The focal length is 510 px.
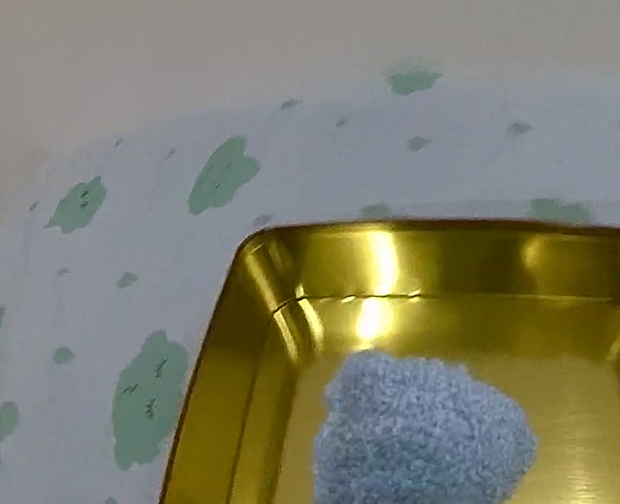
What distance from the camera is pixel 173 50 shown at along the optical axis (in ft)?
1.188

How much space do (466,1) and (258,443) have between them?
29.2cm

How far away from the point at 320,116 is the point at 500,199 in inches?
5.57

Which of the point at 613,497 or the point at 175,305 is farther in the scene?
the point at 175,305

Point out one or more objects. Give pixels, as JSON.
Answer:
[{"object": "fluffy blue sock", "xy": [418, 491]}]

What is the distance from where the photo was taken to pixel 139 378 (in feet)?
0.769

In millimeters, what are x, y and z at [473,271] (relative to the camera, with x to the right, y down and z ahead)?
(66, 7, 199)

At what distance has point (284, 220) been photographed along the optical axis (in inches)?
11.05

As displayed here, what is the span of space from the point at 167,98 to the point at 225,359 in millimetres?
289

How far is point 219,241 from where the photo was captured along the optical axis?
0.931ft

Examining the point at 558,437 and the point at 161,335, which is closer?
the point at 558,437

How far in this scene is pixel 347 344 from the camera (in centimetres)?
21.3

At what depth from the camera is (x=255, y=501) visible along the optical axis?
17.3 cm

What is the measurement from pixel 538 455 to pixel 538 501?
0.018 m

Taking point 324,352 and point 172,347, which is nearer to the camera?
point 324,352

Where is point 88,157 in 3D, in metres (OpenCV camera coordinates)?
(-0.192, -0.091, 0.408)

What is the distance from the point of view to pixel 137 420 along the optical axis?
21.9 centimetres

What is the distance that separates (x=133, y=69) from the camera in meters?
0.377
